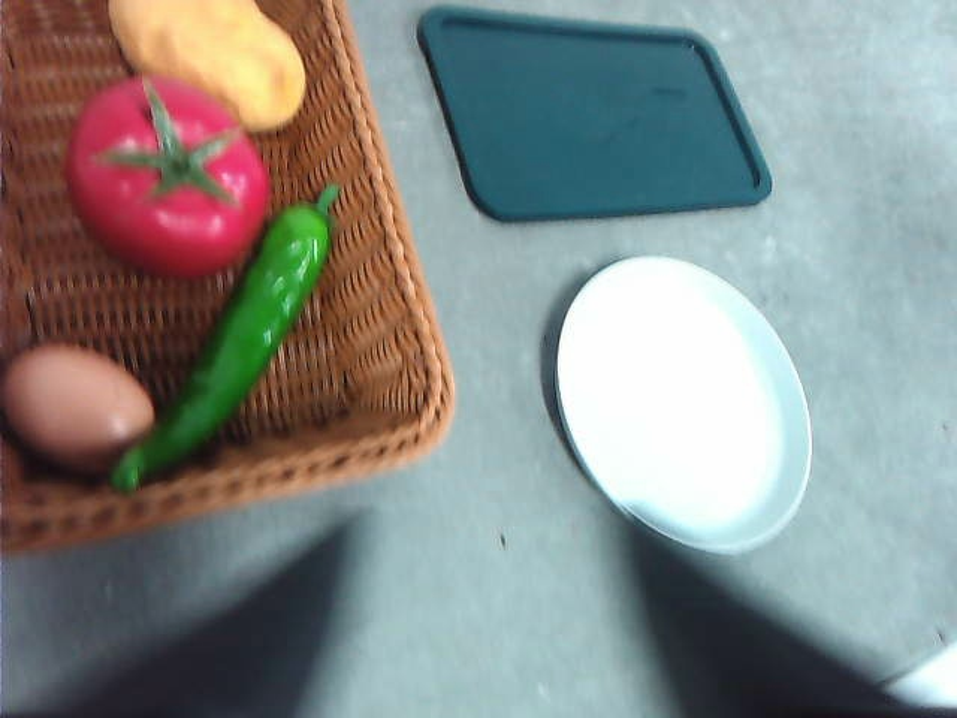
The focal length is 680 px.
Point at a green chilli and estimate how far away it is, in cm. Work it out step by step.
Position in the image: (239, 343)
Endpoints: (216, 330), (269, 364)
Size in pixels = √((269 - 216)² + (364 - 330)²) = 63 px
Actual size ≈ 2.8 cm
Distance = focal length · actual size / size in pixels = 680 · 2.8 / 63 = 30.2 cm
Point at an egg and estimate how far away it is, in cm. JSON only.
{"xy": [72, 404], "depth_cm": 26.3}
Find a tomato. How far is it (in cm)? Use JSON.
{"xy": [165, 178], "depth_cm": 27.8}
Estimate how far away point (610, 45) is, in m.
0.54
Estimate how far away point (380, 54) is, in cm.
45.1
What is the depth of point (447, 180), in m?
0.44
